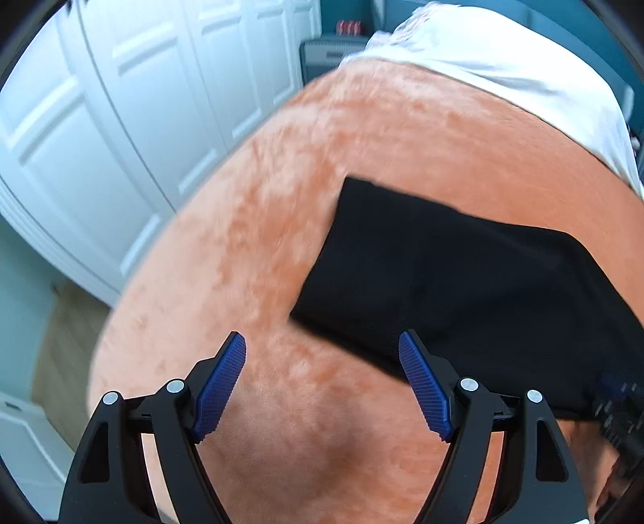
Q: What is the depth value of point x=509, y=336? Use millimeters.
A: 179
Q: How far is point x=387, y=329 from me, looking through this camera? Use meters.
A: 0.195
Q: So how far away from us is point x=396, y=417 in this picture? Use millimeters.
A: 165
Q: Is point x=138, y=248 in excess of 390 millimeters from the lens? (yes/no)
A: Yes.
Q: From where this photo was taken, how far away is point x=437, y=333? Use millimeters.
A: 189
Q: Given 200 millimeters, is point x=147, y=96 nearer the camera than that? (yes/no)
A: No.
